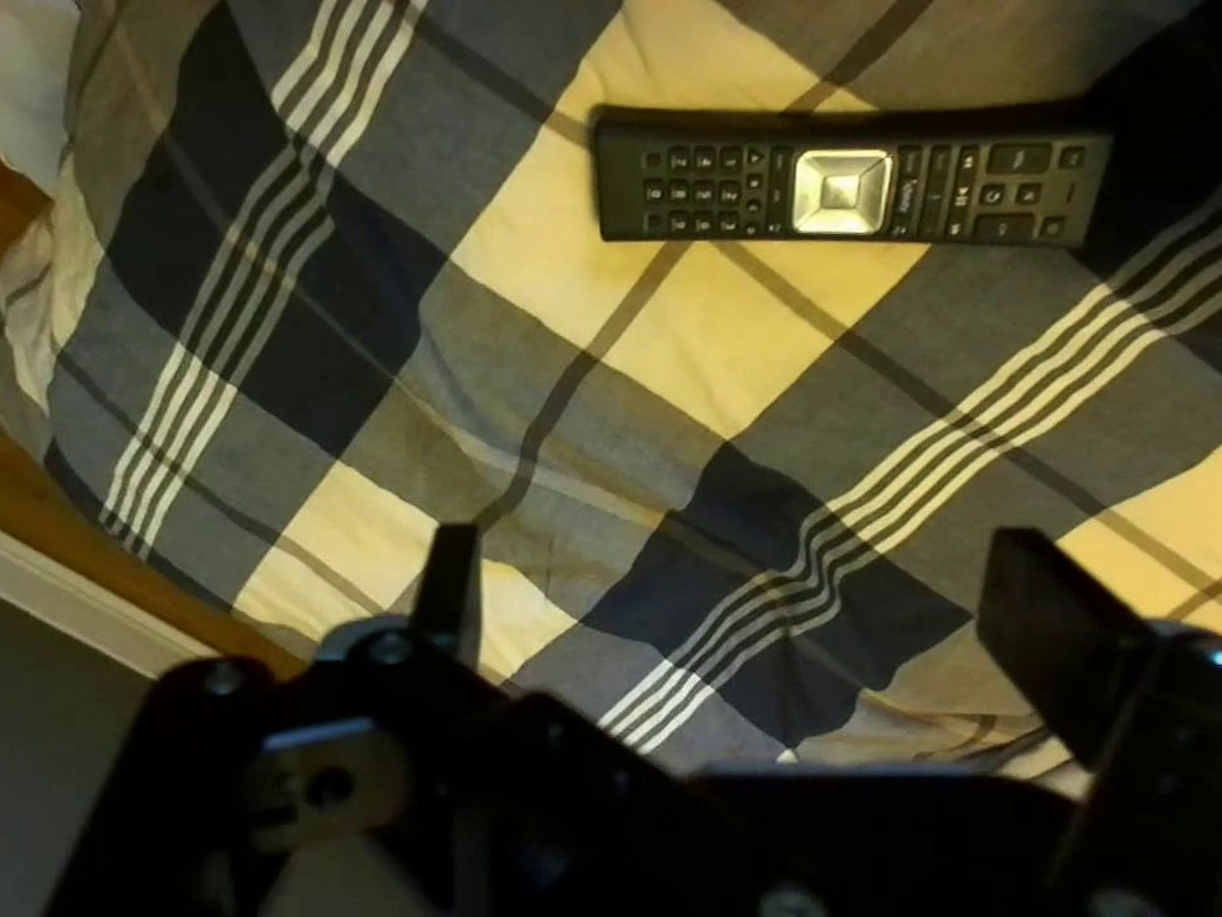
**If this picture were projected onto a translucent screen, which side would the black remote control be on for someone watching from behind it: left or right?**
left

**Which way should the camera pan to bring the black remote control to the centre of the view, right or left?**
right

